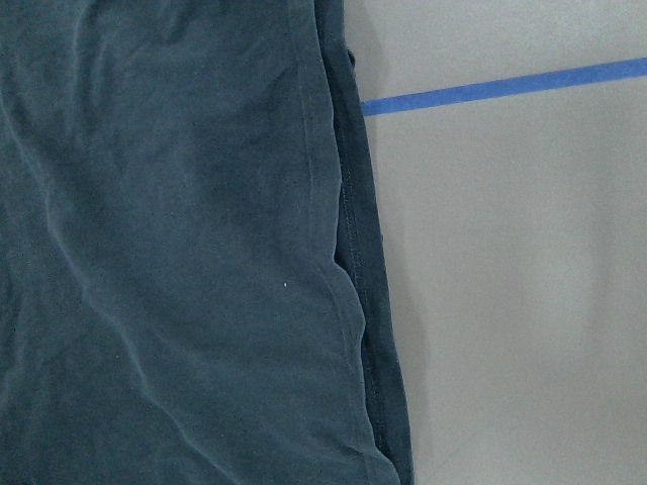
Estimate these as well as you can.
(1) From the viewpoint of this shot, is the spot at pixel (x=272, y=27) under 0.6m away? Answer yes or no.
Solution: Yes
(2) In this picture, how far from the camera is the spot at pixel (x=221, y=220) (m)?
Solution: 0.329m.
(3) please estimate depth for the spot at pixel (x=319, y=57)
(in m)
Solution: Roughly 0.299m.
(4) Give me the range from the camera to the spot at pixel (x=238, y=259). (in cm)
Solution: It's 32.6cm away.
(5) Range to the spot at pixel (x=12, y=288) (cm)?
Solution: About 39.4cm.
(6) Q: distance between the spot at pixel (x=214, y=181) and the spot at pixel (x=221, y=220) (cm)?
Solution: It comes to 2.8cm.
